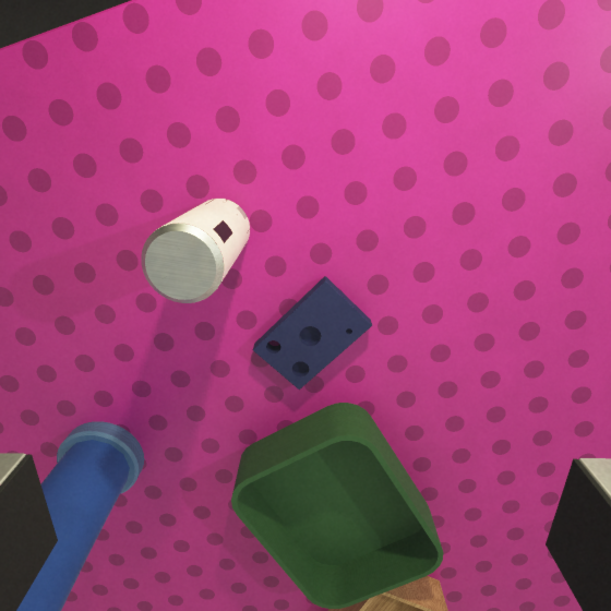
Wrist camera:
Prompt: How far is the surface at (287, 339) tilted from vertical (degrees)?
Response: 90°

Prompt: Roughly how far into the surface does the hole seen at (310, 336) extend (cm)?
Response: 0.9cm

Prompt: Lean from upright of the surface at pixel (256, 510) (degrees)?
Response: 0°

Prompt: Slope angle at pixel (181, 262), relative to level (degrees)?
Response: 0°

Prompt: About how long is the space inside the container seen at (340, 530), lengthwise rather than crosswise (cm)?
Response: 20.1cm

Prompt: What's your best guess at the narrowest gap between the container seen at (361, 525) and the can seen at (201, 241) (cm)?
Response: 19.1cm

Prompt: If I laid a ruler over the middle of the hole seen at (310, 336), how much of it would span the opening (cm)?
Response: 2.1cm

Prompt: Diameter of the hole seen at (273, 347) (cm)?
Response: 1.4cm

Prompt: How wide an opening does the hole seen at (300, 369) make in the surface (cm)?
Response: 1.7cm

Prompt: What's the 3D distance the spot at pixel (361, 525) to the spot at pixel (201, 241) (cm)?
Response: 41.4cm

